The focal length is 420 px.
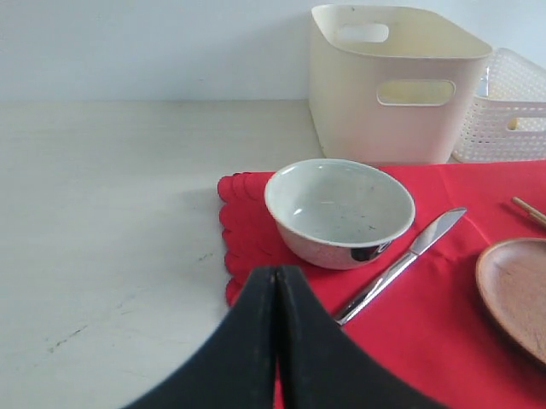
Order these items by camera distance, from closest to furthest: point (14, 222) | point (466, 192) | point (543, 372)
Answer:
point (543, 372) < point (14, 222) < point (466, 192)

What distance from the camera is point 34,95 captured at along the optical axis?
2.047ft

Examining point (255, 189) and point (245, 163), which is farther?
point (245, 163)

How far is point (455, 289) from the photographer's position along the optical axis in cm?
33.6

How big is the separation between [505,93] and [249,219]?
44.5 centimetres

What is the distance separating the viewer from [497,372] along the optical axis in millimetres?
279

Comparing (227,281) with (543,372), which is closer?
(543,372)

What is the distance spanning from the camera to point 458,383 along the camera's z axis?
0.272 m

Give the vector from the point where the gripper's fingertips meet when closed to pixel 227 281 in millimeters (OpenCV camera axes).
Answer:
(-38, 48, 227)

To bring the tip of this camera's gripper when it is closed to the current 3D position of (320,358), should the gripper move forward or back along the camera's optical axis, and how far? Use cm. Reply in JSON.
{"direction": "back", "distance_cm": 4.7}

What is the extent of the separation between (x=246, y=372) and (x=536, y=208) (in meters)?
0.452

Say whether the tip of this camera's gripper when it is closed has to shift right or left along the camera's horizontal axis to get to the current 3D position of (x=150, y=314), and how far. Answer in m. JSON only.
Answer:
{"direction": "left", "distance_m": 0.093}

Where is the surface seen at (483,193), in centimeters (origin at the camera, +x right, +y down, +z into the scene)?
(22.1, 0.9, 44.1)

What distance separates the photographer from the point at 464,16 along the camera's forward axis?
613 millimetres

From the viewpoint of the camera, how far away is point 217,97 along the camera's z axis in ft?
2.134

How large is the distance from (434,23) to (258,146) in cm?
28.3

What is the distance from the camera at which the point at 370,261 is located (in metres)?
0.327

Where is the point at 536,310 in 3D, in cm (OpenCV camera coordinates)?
(19.9, 9.4, 32.0)

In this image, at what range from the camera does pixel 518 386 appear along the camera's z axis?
27.2 cm

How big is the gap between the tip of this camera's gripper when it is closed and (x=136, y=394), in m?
0.200

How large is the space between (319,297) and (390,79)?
22.0 centimetres

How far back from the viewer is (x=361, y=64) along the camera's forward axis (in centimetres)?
40.3

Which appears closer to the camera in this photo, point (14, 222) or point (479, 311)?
point (479, 311)

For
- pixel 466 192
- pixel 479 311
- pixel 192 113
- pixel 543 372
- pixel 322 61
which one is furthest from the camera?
pixel 192 113

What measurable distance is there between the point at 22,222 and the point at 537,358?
434mm

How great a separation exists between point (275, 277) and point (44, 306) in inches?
11.25

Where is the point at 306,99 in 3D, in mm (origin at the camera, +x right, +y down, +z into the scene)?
(56, -137, 666)
